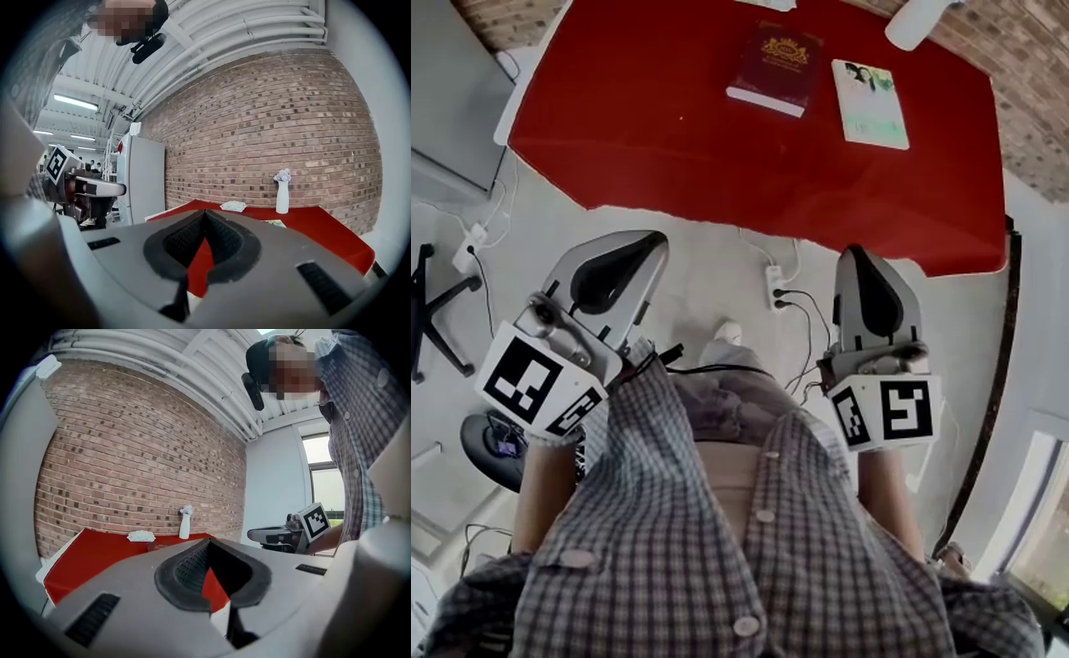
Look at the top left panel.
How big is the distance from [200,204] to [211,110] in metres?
1.04

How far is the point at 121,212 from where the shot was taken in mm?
1008

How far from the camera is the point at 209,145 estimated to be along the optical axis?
1052mm

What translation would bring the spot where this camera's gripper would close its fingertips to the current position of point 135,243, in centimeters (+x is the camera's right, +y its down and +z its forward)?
(-3.3, -0.7, -6.7)

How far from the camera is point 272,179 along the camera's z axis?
2.305 ft

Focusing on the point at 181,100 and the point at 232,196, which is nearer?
the point at 232,196

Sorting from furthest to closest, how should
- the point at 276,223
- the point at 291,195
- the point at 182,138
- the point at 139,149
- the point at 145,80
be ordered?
1. the point at 145,80
2. the point at 182,138
3. the point at 139,149
4. the point at 291,195
5. the point at 276,223

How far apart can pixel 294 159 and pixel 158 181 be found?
4.974ft

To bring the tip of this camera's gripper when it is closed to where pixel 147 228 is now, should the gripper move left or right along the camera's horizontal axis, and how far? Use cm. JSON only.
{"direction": "left", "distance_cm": 3.4}

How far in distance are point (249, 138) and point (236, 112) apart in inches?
12.16

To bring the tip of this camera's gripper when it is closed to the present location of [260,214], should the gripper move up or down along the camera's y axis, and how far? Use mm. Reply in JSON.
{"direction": "down", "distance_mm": 314}

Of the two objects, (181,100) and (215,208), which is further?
(181,100)

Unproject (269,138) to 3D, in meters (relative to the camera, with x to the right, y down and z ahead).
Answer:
(0.551, -0.215, 0.735)

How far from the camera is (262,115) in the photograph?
0.77 meters

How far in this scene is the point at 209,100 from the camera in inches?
43.00

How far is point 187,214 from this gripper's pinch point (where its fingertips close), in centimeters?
1.7

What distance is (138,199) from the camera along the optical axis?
38.82 inches

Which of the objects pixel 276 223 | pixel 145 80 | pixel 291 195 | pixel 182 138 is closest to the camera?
pixel 276 223

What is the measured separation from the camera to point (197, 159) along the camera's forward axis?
44.18 inches

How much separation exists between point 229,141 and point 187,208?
741 millimetres

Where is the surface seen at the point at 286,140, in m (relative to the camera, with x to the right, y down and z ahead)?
(0.675, -0.197, 0.657)

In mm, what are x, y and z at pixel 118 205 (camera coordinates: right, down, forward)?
(-1248, 607, 1072)

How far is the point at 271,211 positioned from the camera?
0.62 m

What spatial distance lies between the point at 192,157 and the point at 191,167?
0.409 feet

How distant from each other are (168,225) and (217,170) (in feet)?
3.04

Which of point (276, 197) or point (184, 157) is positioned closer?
point (276, 197)

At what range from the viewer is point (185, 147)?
4.042ft
